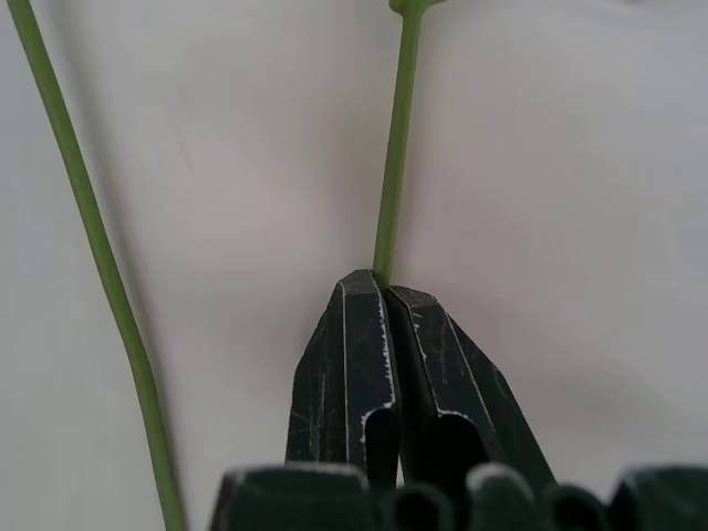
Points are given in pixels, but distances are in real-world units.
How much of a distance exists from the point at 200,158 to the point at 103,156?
2.6 centimetres

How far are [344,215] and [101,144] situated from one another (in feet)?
0.225

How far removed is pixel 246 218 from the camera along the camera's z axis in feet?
0.381

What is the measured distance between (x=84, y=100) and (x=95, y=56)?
0.012 metres

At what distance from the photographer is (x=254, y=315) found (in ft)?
0.384

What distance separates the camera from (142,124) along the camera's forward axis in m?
0.117

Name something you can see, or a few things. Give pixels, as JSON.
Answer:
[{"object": "wire", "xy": [396, 155]}]

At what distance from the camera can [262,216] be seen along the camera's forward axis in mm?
115

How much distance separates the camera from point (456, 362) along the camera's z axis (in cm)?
6.6

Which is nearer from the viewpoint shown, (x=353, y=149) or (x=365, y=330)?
(x=365, y=330)

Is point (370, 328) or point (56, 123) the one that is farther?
point (56, 123)

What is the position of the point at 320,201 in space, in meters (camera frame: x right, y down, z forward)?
(-0.007, -0.016, 0.112)

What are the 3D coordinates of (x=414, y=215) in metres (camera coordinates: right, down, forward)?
(0.017, -0.012, 0.108)

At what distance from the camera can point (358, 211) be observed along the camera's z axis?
11.0 centimetres

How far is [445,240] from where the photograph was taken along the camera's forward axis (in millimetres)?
109

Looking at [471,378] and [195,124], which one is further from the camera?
[195,124]

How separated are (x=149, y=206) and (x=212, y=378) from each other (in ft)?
0.164

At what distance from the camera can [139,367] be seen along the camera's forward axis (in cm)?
11.8
